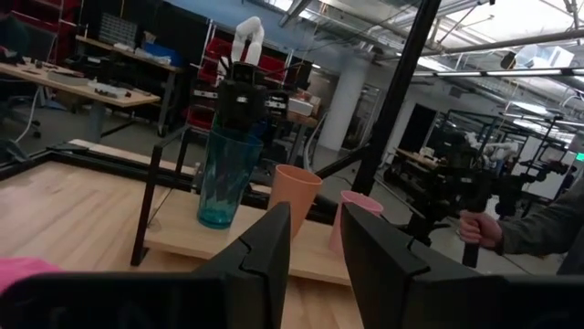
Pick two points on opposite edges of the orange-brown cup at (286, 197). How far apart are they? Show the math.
True size ≈ 7.1 cm
Edge pixels: (272, 190), (308, 208)
Size in pixels = √((308 − 272)² + (208 − 190)²) = 40 px
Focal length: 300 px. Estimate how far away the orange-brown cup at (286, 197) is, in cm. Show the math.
Depth = focal length × true size ÷ size in pixels = 300 × 7.1 ÷ 40 = 53.2 cm
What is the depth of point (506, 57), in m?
4.386
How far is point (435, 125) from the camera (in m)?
4.889
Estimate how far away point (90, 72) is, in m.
2.069
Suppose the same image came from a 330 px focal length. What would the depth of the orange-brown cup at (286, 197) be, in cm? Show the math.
Depth = focal length × true size ÷ size in pixels = 330 × 7.1 ÷ 40 = 58.6 cm
